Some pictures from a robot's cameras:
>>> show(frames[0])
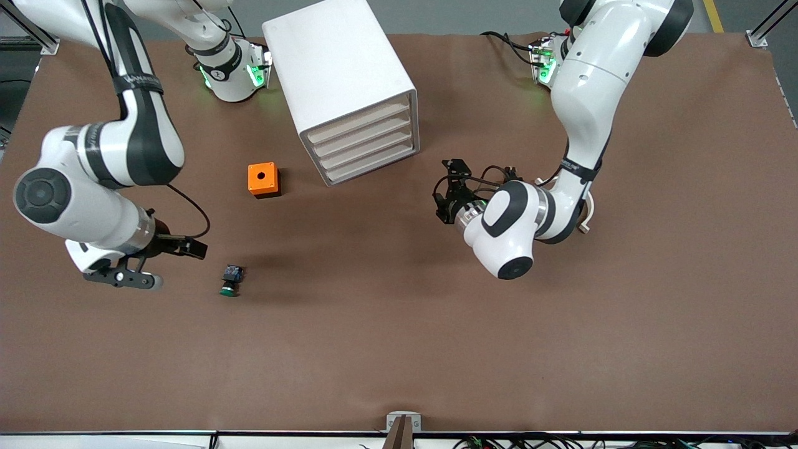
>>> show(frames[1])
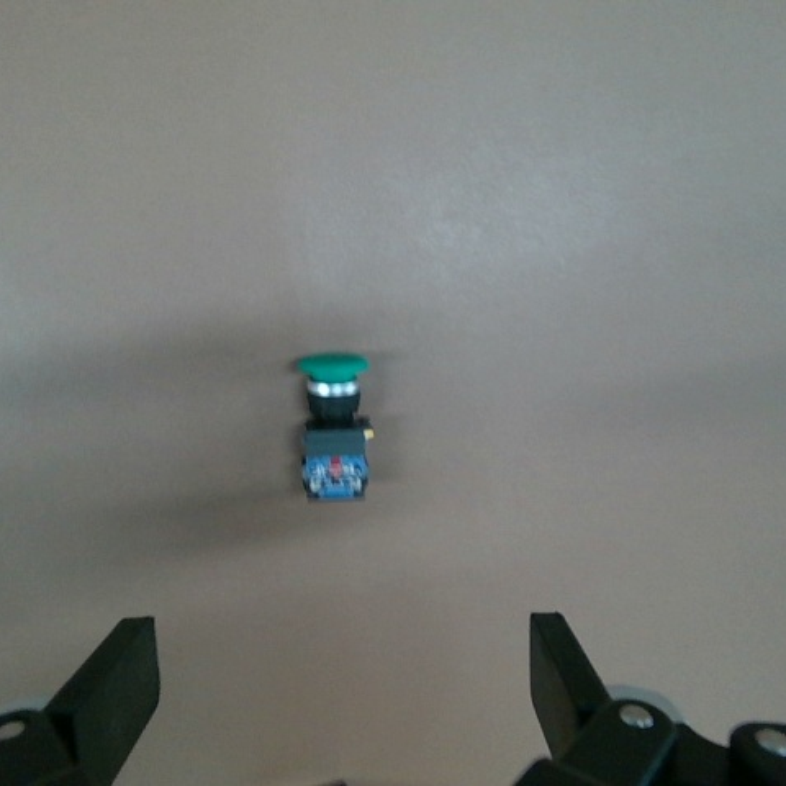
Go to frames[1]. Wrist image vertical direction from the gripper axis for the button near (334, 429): up
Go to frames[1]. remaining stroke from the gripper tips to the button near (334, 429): 192mm
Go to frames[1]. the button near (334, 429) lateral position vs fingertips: left by 15mm
